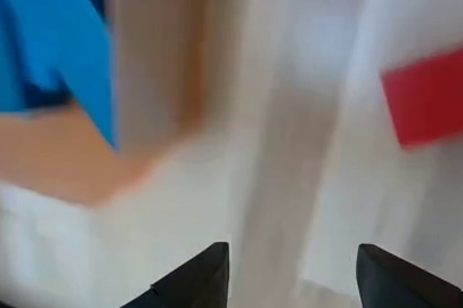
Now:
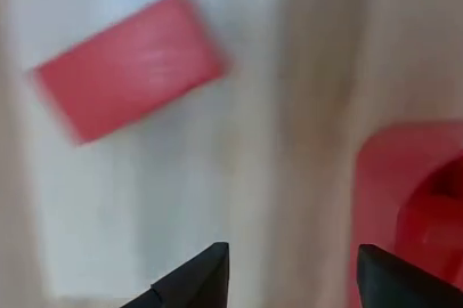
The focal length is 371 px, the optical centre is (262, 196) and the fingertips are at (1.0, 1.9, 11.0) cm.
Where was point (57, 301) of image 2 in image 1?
[300, 285]
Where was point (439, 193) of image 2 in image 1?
out of view
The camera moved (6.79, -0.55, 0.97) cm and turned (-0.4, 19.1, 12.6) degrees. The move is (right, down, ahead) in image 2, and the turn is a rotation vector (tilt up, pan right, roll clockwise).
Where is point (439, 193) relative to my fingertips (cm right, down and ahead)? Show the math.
Same point in image 1: out of view, so can't triangulate
Depth ~ 15.9 cm
Right of the camera = (x - centre x) * depth / focal length = (439 - 262) * 15.9 / 371 = 7.6 cm
Down from the camera = (y - centre y) * depth / focal length = (193 - 196) * 15.9 / 371 = -0.1 cm
From the fingertips = (right, down, depth) - fingertips = (7.6, -0.1, 15.9) - (1.0, 1.9, 11.0) = (6.6, -2.0, 4.9) cm
Between the fingers? no
